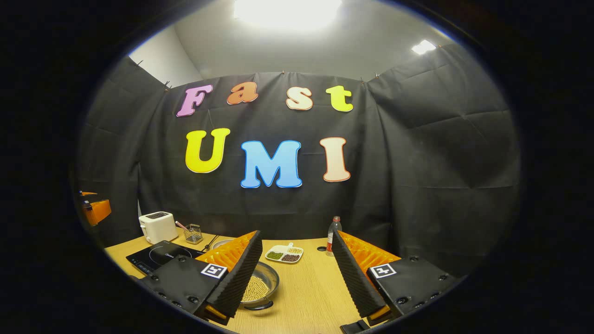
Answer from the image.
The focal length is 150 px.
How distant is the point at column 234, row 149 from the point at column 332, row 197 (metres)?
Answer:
0.663 metres
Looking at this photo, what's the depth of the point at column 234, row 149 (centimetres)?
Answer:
82.4 centimetres
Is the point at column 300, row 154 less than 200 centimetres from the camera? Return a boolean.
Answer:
true
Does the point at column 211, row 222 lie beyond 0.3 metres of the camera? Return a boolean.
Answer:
true
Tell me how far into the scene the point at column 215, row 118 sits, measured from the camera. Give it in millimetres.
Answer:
835 millimetres
